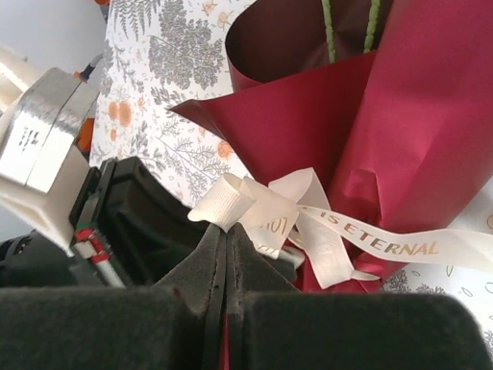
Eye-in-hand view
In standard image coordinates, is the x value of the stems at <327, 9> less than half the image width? no
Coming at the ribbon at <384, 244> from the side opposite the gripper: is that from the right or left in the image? right
